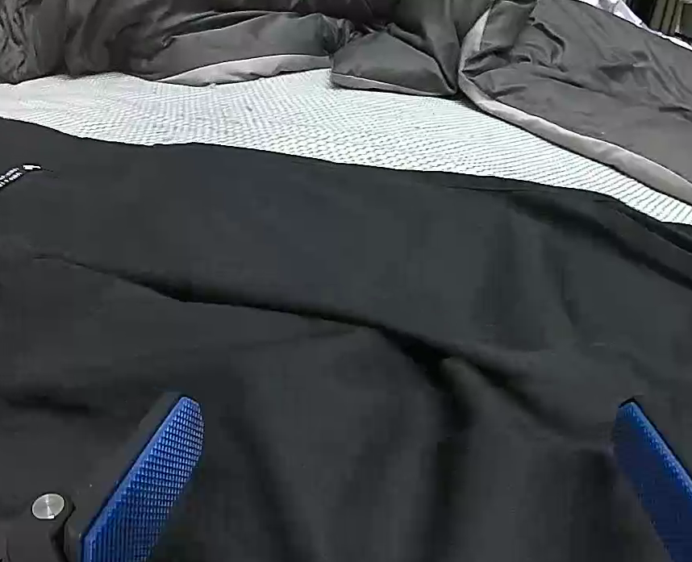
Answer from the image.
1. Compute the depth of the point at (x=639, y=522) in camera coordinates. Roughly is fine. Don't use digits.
one hundred nineteen millimetres
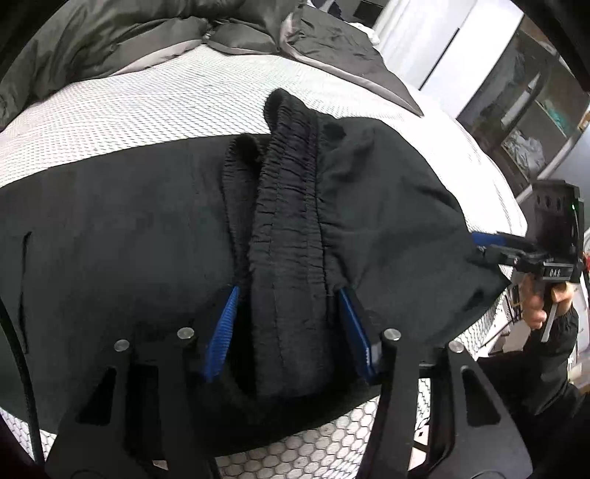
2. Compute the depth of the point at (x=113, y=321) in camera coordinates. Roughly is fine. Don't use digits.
ninety-six millimetres
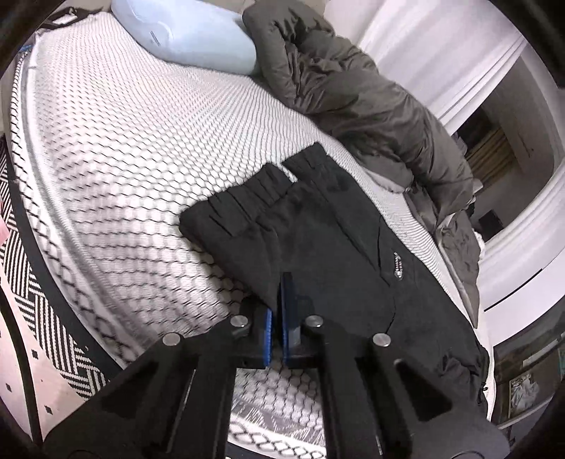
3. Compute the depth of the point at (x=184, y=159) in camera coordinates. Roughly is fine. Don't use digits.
one hundred sixty-eight millimetres
